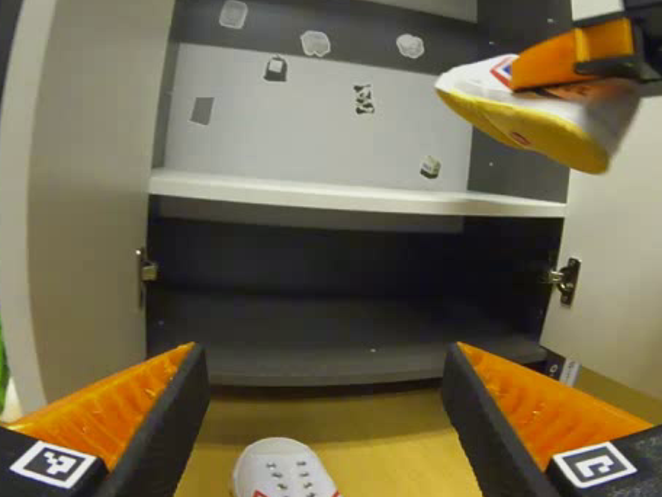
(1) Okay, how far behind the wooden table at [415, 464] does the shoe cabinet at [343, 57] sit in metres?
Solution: 0.151 metres more distance.
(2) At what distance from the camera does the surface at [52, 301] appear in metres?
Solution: Close to 0.172 metres.
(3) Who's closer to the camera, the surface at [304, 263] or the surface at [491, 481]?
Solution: The surface at [491, 481] is closer to the camera.
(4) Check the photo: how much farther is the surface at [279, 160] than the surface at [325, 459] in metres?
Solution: 0.167 metres more distance.
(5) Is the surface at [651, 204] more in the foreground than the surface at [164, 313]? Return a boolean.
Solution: True
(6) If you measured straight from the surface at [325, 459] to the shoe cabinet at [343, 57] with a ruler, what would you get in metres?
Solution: I'd say 0.585 metres.
